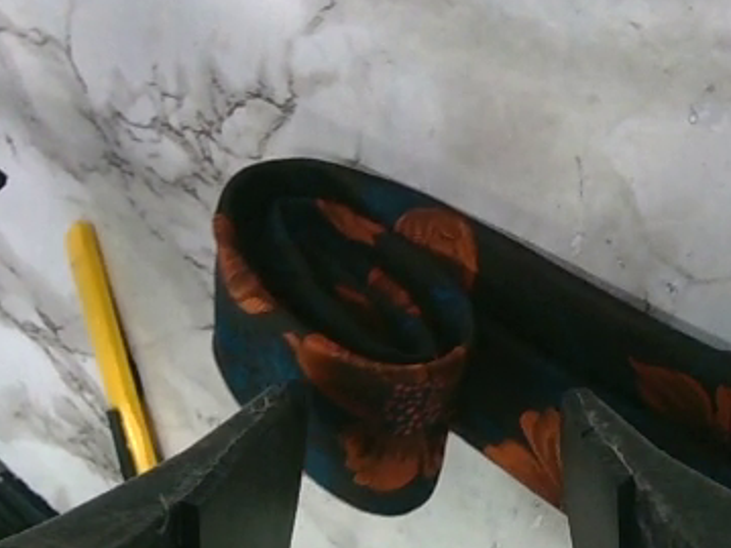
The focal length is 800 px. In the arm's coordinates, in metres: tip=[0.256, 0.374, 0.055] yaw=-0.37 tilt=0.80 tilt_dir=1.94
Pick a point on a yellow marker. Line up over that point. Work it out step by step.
Yellow marker: pixel (80, 241)
Spot straight below the gripper: (429, 407)
Error right in the image ≈ -0.168 m
Error up in the image ≈ 0.005 m
Image right, in the arm's axes = (cos(yaw), sin(yaw)) = (cos(-0.37), sin(-0.37)) = (0.932, -0.362)
Image up, in the arm's axes = (-sin(yaw), cos(yaw)) = (0.362, 0.932)
Move = error right * image right + error up * image up = -0.168 * (0.932, -0.362) + 0.005 * (0.362, 0.932) = (-0.155, 0.065) m
Goal = tip + move = (0.256, 0.374) + (-0.155, 0.065) = (0.101, 0.439) m
Distance to move = sqrt((-0.155)^2 + 0.065^2) = 0.168 m
Lined up to begin with (within 0.02 m)? 0.168 >= 0.02, so no
